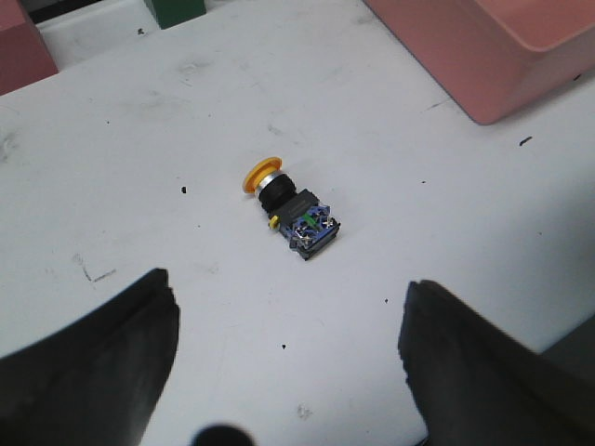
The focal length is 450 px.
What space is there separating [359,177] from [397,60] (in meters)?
0.135

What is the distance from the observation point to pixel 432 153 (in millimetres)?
390

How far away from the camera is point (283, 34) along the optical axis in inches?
17.71

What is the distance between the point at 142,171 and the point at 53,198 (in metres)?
0.071

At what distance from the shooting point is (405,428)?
0.296 metres

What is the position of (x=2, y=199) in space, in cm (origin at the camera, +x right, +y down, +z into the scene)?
(-23.5, -0.3, 36.5)

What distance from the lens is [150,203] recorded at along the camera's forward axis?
36.5 centimetres

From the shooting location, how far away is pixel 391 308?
330 mm

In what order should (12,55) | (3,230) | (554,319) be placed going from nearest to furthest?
1. (554,319)
2. (3,230)
3. (12,55)

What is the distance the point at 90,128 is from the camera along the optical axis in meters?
0.397

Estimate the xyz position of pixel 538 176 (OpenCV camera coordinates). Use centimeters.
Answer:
(20.0, -2.2, 38.1)

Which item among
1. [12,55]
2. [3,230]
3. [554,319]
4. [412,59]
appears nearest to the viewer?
[554,319]

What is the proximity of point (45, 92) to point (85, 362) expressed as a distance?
1.345 feet

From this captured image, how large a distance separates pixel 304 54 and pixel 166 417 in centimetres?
32.8

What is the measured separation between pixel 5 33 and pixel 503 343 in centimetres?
42.3

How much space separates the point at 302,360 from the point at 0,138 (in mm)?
312

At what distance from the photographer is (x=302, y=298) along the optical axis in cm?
33.3

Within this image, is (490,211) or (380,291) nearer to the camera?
(380,291)

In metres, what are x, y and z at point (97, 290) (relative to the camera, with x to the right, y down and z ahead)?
(-0.146, 0.064, 0.333)

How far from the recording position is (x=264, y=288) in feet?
1.103

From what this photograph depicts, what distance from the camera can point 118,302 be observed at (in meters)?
0.093

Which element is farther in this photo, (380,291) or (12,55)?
(12,55)

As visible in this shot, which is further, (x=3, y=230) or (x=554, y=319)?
(x=3, y=230)
